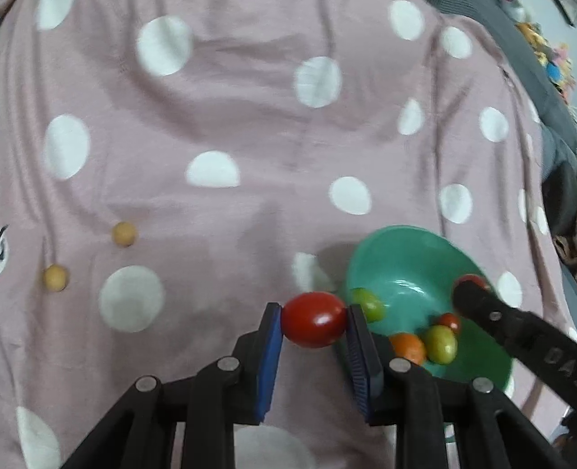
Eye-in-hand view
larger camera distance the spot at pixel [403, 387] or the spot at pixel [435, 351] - The spot at pixel [435, 351].
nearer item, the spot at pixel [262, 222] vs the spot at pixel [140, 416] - The spot at pixel [140, 416].
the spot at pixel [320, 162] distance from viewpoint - 394 mm.
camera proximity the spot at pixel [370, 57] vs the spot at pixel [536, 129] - The spot at pixel [370, 57].
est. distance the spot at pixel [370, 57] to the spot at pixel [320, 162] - 171 mm.
